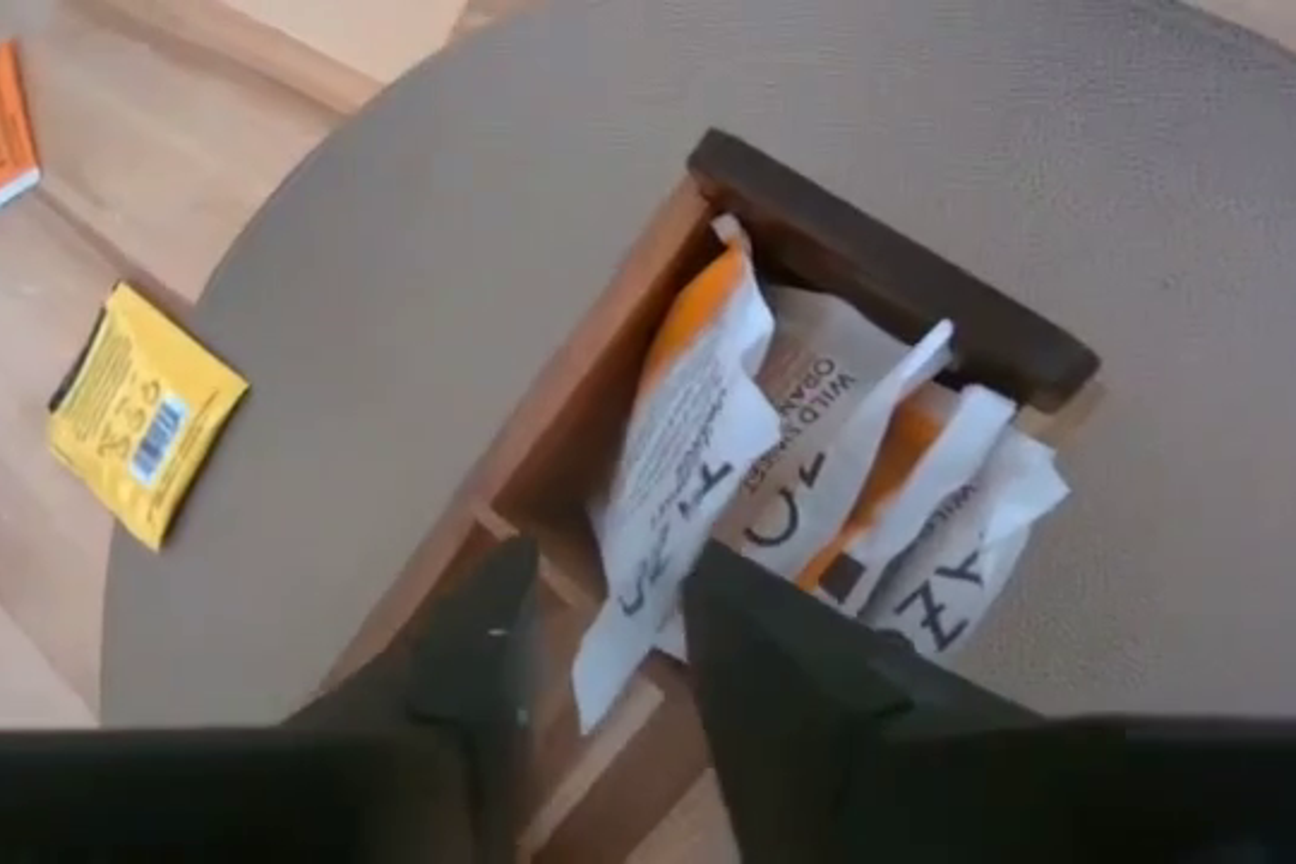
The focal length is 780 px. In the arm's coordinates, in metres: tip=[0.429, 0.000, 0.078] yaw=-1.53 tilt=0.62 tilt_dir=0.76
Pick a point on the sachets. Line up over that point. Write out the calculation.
Sachets: pixel (790, 519)
Spot straight below the gripper: (636, 564)
Error right in the picture ~ 0.022 m
Error up in the picture ~ 0.007 m
Picture right, in the arm's axes = (cos(yaw), sin(yaw)) = (cos(-1.53), sin(-1.53)) = (0.041, -0.999)
Picture up, in the arm's axes = (-sin(yaw), cos(yaw)) = (0.999, 0.041)
Move = error right * picture right + error up * picture up = 0.022 * (0.041, -0.999) + 0.007 * (0.999, 0.041) = (0.008, -0.022) m
Goal = tip + move = (0.429, 0.000) + (0.008, -0.022) = (0.437, -0.022) m
Length of the move = sqrt(0.008**2 + (-0.022)**2) = 0.023 m
Lined up before the move (within 0.02 m)? 0.023 >= 0.02, so no
